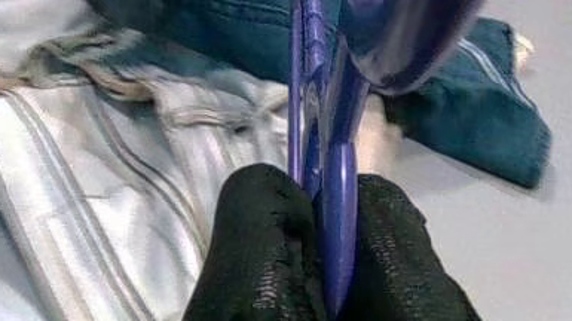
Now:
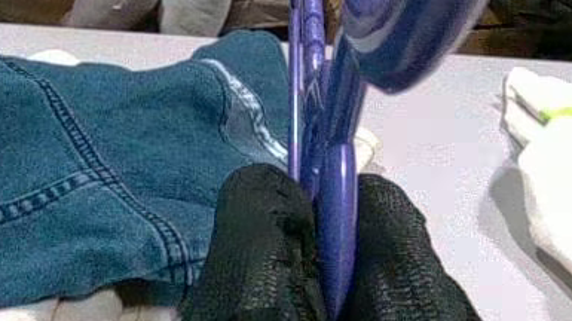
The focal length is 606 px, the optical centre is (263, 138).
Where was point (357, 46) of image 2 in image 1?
on the gripper
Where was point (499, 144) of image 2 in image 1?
out of view
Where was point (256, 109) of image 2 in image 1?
hidden
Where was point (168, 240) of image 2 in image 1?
hidden
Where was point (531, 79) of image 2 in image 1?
out of view
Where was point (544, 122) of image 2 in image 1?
out of view
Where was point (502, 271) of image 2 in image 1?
out of view
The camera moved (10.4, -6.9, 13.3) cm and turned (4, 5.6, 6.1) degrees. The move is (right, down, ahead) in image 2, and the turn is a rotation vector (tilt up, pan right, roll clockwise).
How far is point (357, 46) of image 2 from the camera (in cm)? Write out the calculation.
Match in image 1: it moves with the camera, so can't triangulate
Depth ≈ 6.2 cm
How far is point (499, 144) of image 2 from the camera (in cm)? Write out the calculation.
Match in image 1: out of view, so can't triangulate
Depth ≈ 51.6 cm
